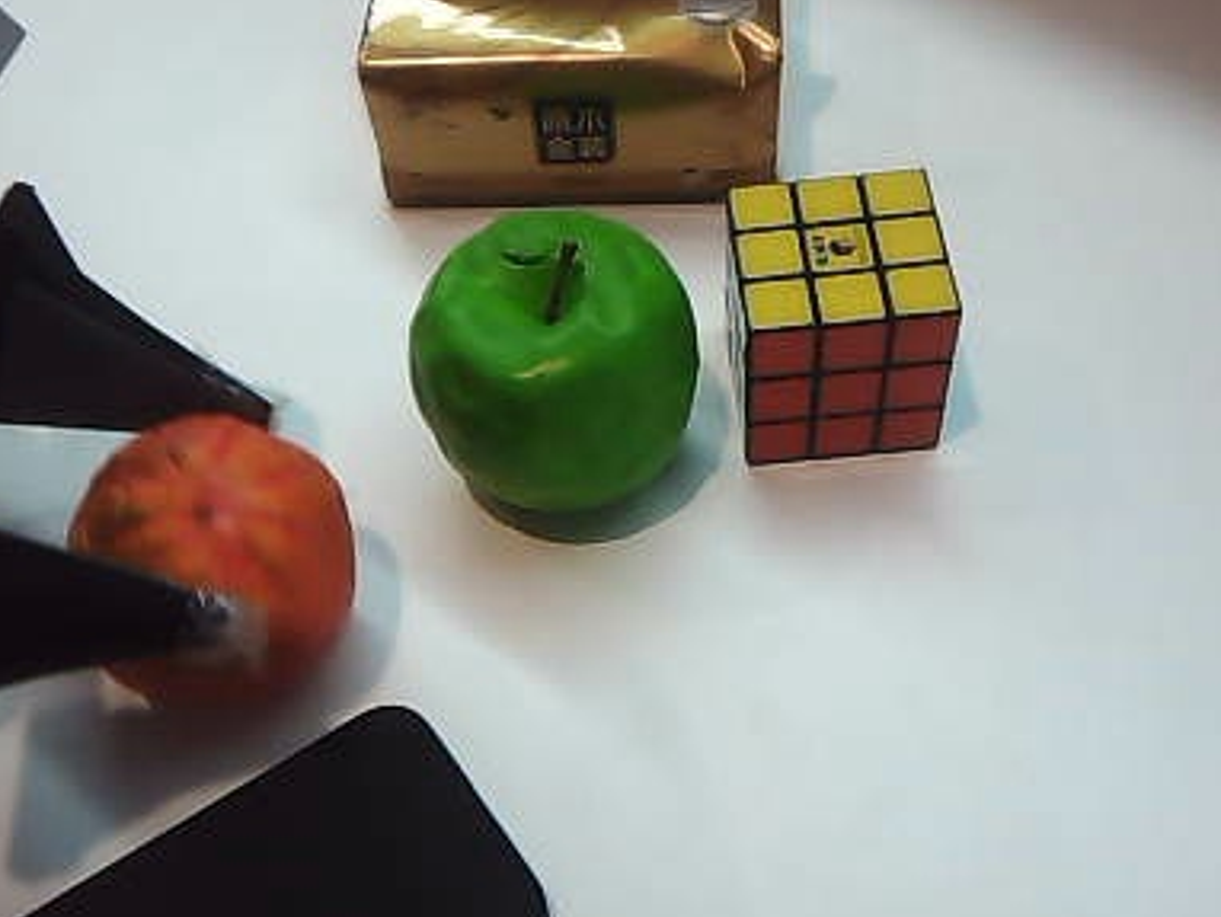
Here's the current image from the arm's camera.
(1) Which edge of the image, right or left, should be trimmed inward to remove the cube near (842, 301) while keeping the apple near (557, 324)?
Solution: right
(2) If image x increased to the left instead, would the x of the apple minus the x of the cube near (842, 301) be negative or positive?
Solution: positive
